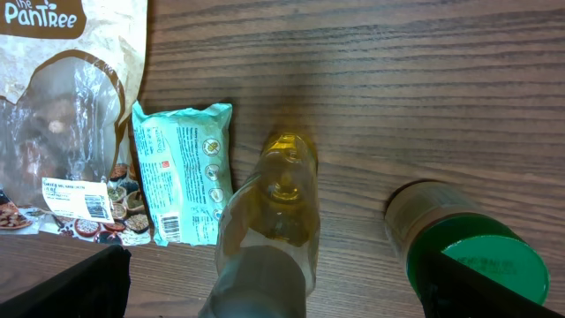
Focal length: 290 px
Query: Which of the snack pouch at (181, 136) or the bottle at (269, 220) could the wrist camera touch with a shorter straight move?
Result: the bottle
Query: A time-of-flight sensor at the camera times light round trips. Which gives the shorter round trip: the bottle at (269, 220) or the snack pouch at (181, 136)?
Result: the bottle
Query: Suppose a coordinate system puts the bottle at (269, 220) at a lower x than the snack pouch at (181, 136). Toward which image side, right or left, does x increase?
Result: left
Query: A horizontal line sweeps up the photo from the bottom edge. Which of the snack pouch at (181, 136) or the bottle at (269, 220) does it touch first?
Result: the bottle
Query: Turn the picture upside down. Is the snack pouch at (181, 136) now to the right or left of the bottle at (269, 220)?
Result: right
